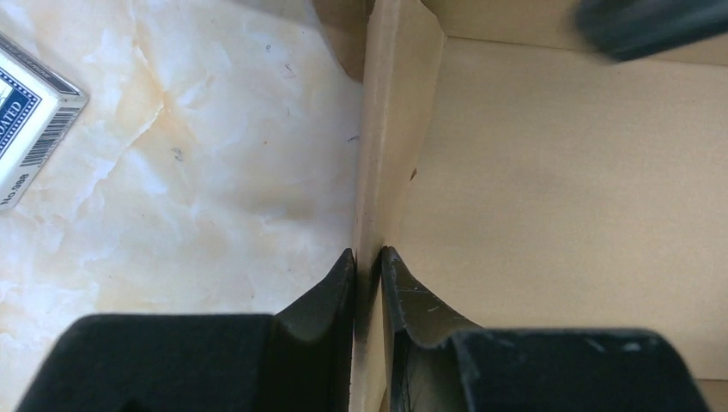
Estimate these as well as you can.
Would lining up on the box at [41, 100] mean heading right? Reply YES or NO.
NO
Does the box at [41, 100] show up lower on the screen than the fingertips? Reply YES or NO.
NO
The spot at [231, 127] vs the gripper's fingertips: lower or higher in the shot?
higher
